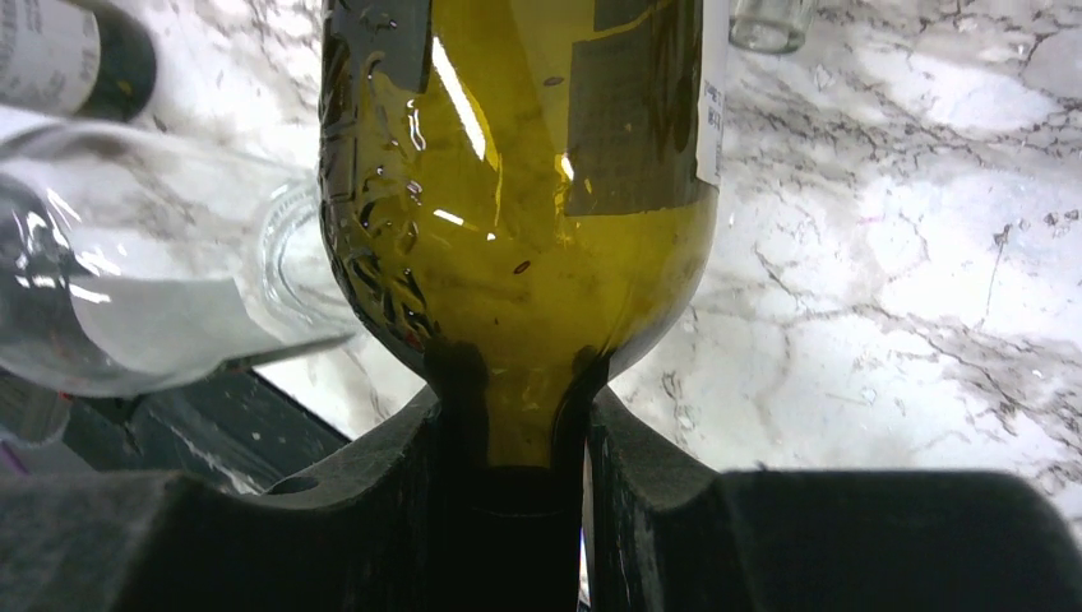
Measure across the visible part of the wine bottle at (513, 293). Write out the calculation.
Actual size ≈ 6.7 cm
Opposite edges: (343, 291), (689, 297)
Size in the image = sqrt((689 - 343)^2 + (297 - 291)^2) = 346 px
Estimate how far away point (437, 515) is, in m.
0.108
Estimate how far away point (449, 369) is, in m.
0.105
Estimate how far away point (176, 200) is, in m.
0.173
